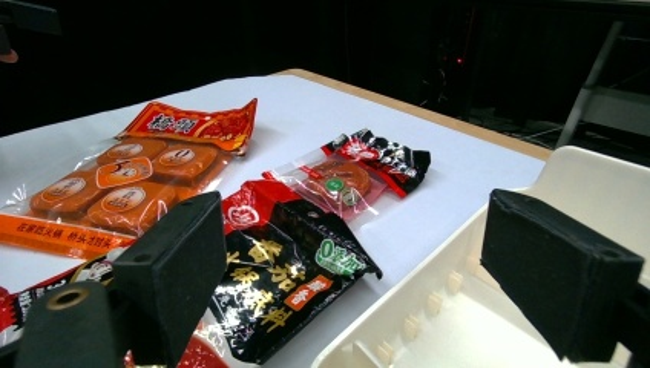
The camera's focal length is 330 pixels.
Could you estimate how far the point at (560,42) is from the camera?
1681 mm.
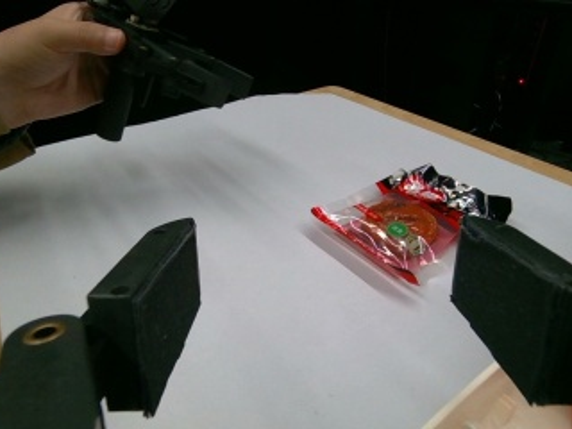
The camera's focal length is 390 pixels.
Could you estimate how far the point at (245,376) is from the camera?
235 mm.
